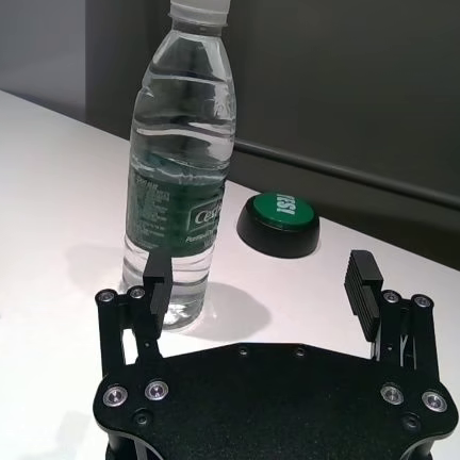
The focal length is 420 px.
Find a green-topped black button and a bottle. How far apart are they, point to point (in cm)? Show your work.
Green-topped black button: at (278, 225), depth: about 40.2 cm
Bottle: at (183, 113), depth: about 22.6 cm
Difference in the image plane: about 9.7 cm
Depth difference = 40.2 - 22.6 = 17.6 cm
Straight-line distance = sqrt(difference in the image plane^2 + depth difference^2) = sqrt(9.7^2 + 17.6^2) = 20.1 cm
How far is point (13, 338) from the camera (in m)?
0.28
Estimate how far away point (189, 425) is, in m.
0.10
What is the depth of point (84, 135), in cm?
59.5
